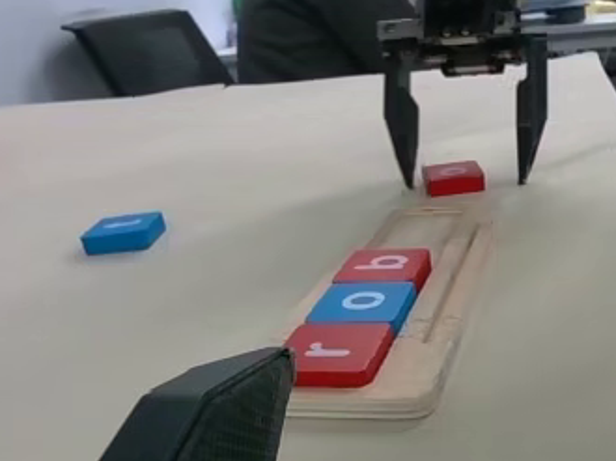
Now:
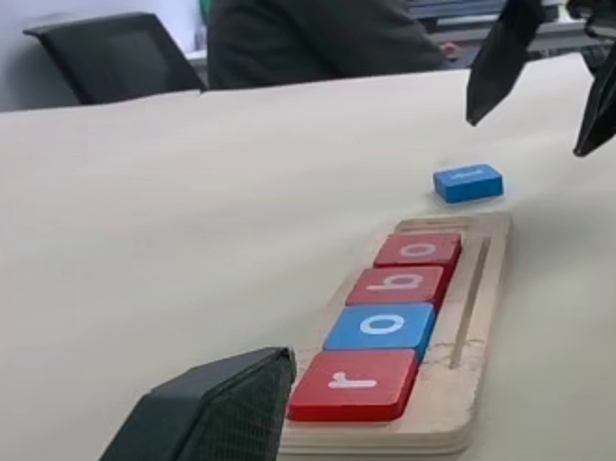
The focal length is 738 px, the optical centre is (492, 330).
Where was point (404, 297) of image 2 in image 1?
[387, 276]
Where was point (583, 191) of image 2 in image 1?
[579, 182]
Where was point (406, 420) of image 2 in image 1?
[374, 387]
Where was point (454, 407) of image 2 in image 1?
[422, 376]
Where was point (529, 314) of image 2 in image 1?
[508, 295]
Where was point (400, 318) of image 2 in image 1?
[381, 295]
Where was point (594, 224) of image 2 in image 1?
[585, 213]
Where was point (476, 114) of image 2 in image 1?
moved
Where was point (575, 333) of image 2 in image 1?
[551, 313]
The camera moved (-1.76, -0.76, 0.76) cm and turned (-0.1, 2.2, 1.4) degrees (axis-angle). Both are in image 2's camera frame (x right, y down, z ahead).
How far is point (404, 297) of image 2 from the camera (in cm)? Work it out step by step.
In image 1: (387, 276)
Lens distortion: small
With the camera's turn undone = (387, 276) rotated by (0.1, -2.2, -1.4) degrees = (357, 277)
Shift in x = 357 - 404 = -47 px
Pixels from centre = 357 - 492 = -135 px
Depth = (focal length * move right - pixels from centre * move ahead) / shift = (738 * (-1.76) - (-135) * 0.76) / (-47) = (-1298.88 - (-102.6)) / (-47) = -1196.28 / (-47) = 25.5 cm
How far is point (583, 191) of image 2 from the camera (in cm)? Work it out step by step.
In image 1: (579, 182)
Lens distortion: small
With the camera's turn undone = (579, 182) rotated by (0.1, -2.2, -1.4) degrees = (547, 179)
Shift in x = 547 - 583 = -36 px
Pixels from centre = 547 - 492 = 55 px
Depth = (focal length * move right - pixels from centre * move ahead) / shift = (738 * (-1.76) - 55 * 0.76) / (-36) = (-1298.88 - 41.8) / (-36) = -1340.68 / (-36) = 37.2 cm
